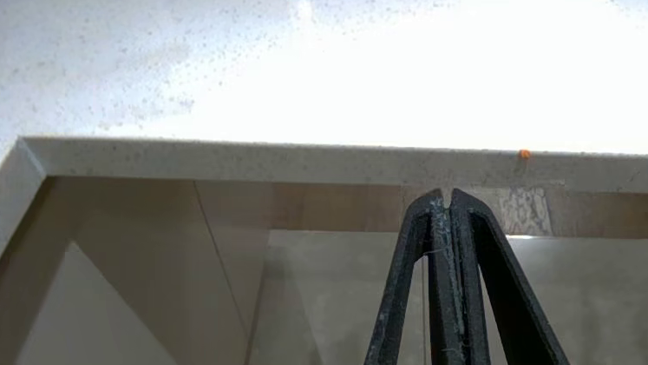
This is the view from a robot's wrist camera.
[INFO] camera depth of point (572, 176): 38 cm
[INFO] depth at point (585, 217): 142 cm
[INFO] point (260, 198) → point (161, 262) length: 51 cm
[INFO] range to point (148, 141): 40 cm
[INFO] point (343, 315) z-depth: 125 cm
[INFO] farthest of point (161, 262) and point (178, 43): point (161, 262)
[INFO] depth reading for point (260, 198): 119 cm
